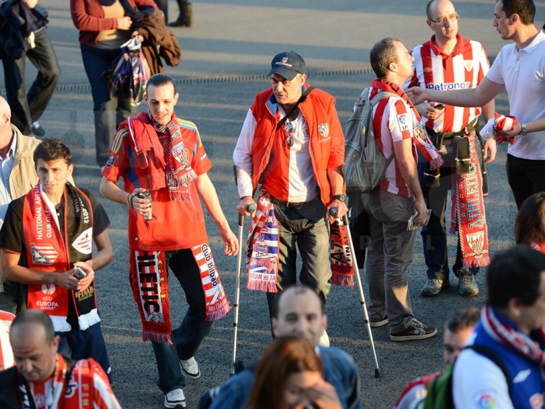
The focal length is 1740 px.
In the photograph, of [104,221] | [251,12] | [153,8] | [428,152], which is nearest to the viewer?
[104,221]

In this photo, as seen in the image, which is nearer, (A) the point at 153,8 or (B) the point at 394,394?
(B) the point at 394,394

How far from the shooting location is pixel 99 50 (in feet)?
62.5

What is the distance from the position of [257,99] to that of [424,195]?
278cm

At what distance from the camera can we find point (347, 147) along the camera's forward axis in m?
12.2

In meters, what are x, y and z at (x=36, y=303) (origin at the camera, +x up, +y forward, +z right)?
(-0.56, 9.82, -1.34)

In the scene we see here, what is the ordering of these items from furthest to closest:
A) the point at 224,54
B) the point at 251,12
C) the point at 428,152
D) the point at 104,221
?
the point at 251,12 → the point at 224,54 → the point at 428,152 → the point at 104,221

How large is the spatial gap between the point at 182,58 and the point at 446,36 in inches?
645

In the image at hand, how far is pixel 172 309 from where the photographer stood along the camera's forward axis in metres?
13.9

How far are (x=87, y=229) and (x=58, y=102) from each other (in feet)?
52.3

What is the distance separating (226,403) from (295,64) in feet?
15.6

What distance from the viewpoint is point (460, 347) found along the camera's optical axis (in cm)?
700

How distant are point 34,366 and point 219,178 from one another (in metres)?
12.4

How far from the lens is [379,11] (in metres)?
34.4

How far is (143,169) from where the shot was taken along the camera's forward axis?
1089cm

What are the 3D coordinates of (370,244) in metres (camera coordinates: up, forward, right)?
(-0.30, 12.99, 0.73)

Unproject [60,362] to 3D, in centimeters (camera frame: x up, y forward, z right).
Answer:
(-70, 764, -93)

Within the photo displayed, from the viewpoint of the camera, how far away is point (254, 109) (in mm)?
11601

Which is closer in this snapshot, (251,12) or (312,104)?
(312,104)

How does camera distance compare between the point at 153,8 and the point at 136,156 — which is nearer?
the point at 136,156

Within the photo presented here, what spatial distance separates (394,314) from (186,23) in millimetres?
22166

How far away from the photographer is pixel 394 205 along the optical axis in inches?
486

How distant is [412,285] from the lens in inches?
570
